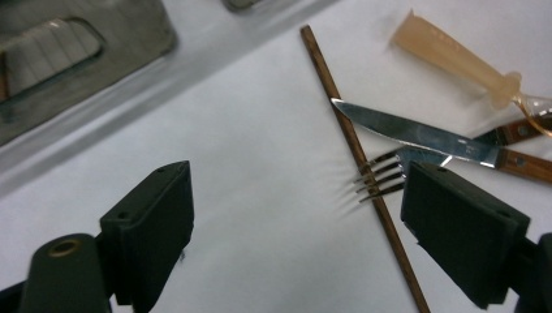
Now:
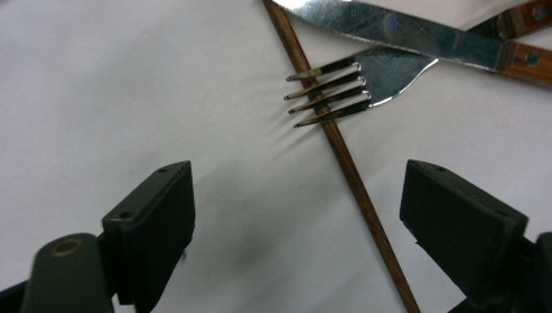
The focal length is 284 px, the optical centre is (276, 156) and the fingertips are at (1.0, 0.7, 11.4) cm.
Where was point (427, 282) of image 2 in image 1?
out of view
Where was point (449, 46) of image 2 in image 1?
[460, 148]
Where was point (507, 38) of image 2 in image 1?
[501, 145]
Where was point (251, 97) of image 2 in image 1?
[323, 175]
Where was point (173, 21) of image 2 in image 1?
[272, 120]
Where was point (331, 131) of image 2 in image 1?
[379, 203]
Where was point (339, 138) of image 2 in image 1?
[384, 209]
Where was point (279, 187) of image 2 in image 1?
[339, 242]
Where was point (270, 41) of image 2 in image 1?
[338, 138]
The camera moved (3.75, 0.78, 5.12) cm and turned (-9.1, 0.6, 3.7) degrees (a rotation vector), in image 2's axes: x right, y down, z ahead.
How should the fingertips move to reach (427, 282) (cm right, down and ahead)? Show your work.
In image 1: out of view, so can't triangulate
Estimated depth ≈ 13.1 cm
Right of the camera = (x − centre x) × depth ÷ focal length = (427 − 276) × 13.1 ÷ 284 = 7.0 cm
Down from the camera = (y − centre y) × depth ÷ focal length = (282 − 156) × 13.1 ÷ 284 = 5.8 cm
From the fingertips = (right, down, depth) − fingertips = (7.0, 5.8, 13.1) − (1.0, 0.7, 11.4) = (6.0, 5.1, 1.7) cm
Would the fingertips close on that exact spot? no
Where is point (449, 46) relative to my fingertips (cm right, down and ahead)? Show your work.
In image 1: (460, 148)
Lens distortion: small
Without the rotation = (460, 148) rotated by (9.1, -0.6, -3.7) degrees = (457, 90)
Disparity in y = 90 − 46 = 44 px
Pixels from centre = 90 − 156 = -66 px
Depth = (focal length × move down − pixels from centre × move ahead) ÷ disparity = (284 × 0.78 − (-66) × 5.12) ÷ 44 = (221.52 − (-337.92)) ÷ 44 = 559.44 ÷ 44 = 12.7 cm
Right of the camera ≈ 7.9 cm
Down from the camera ≈ -5.0 cm
From the fingertips = (right, down, depth) − fingertips = (7.9, -5.0, 12.7) − (1.0, 0.7, 11.4) = (6.9, -5.7, 1.3) cm
Would the fingertips close on that exact spot? no
